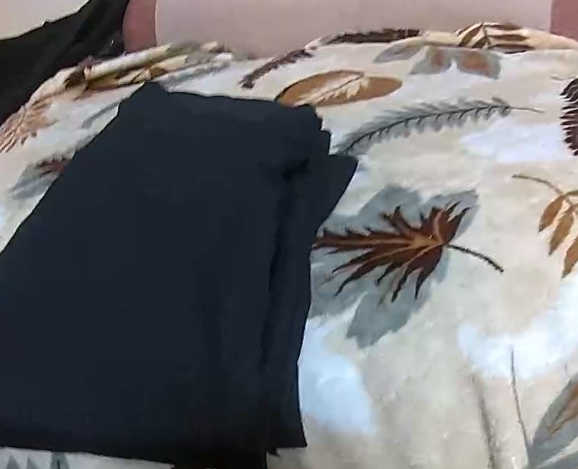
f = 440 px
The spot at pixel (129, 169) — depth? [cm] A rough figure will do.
Roughly 31 centimetres.
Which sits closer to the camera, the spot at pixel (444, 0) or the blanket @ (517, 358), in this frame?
The blanket @ (517, 358).
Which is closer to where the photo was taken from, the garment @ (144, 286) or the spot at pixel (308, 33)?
The garment @ (144, 286).
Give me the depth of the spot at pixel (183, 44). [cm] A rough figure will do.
Roughly 68 centimetres.
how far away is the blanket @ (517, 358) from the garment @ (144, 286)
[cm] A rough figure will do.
Roughly 21 centimetres.
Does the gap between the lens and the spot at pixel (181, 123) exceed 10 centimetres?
Yes.
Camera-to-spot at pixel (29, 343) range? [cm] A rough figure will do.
Roughly 21 centimetres.
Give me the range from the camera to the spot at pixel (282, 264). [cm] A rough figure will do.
Roughly 24 centimetres.
